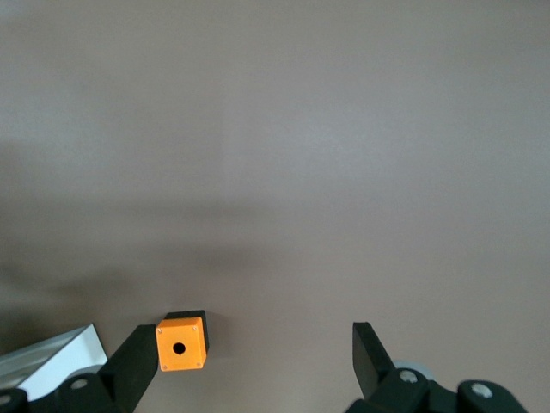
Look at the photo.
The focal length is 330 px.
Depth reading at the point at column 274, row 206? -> 591 mm
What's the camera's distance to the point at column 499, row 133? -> 573 mm
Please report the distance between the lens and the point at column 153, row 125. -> 575 mm
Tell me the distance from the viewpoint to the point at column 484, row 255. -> 599 mm
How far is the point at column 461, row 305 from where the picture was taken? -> 610 mm
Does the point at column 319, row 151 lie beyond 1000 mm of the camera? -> nope
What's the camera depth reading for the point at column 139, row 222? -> 596 mm
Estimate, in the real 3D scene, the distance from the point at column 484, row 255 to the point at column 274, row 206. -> 391 mm
